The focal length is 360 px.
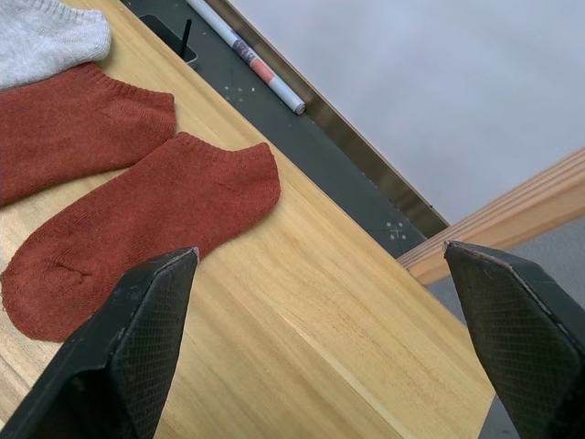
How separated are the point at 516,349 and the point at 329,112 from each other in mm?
1111

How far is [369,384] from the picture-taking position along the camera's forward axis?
0.229 metres

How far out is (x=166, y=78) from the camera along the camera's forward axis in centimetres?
30.3

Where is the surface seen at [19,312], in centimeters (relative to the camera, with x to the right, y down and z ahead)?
(-14.4, 5.0, 18.4)

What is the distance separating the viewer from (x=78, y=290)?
0.199 meters

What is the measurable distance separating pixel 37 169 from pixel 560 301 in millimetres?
268

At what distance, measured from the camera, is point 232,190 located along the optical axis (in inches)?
10.59

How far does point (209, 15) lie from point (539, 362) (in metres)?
1.354

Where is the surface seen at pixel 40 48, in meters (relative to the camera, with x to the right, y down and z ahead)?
(-0.193, -0.129, 0.267)

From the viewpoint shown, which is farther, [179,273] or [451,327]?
[451,327]

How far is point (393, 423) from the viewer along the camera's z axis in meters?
0.222

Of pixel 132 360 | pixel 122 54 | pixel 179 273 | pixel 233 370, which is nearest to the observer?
pixel 132 360

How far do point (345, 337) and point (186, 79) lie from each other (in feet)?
0.818

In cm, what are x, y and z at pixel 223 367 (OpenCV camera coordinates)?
(-4.1, 8.8, 20.8)

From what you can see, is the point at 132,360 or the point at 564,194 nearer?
the point at 132,360

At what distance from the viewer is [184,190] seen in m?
0.256

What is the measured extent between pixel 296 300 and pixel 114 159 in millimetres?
162

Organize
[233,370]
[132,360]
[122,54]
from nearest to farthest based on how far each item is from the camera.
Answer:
[132,360] < [233,370] < [122,54]

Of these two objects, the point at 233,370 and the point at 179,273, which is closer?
the point at 179,273

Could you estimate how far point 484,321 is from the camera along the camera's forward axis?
83 mm

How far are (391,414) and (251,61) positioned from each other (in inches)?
44.99

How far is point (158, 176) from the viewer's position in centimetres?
25.6

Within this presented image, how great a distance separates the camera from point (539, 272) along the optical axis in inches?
2.88
